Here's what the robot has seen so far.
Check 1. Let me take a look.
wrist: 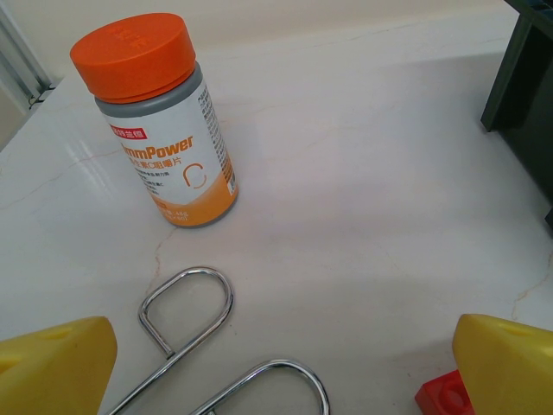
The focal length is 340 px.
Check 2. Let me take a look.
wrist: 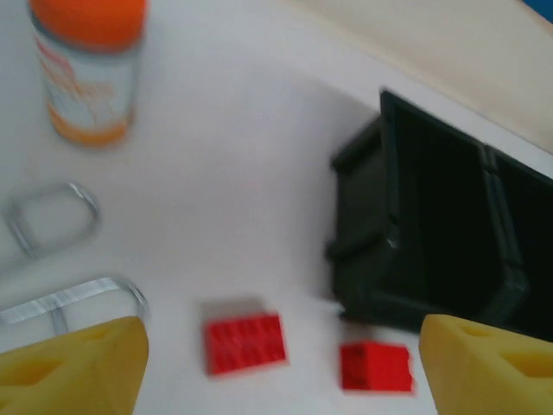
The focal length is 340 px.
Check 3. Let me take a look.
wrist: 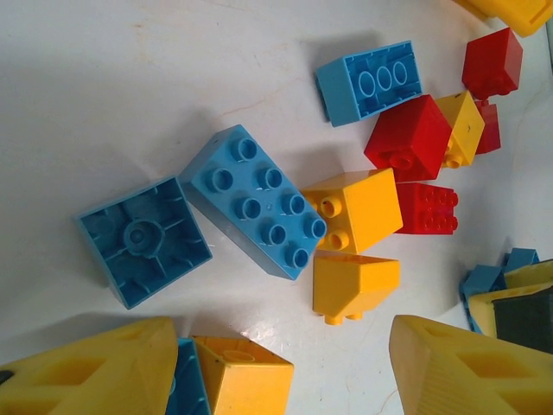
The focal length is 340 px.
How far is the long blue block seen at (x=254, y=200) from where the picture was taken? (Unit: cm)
13.0 centimetres

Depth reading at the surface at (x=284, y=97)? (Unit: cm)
16.9 centimetres

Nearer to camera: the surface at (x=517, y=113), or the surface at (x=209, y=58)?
the surface at (x=209, y=58)

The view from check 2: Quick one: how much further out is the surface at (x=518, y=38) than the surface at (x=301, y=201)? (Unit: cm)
14.6 centimetres

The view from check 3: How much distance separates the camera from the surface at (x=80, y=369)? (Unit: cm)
7.3 centimetres

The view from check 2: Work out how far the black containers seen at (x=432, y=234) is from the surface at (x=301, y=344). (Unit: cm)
17.0 centimetres

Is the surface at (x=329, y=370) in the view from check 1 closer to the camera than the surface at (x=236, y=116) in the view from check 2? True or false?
true

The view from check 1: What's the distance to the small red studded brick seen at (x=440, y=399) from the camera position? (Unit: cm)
11.8 centimetres

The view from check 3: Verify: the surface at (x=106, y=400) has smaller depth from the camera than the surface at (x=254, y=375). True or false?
true

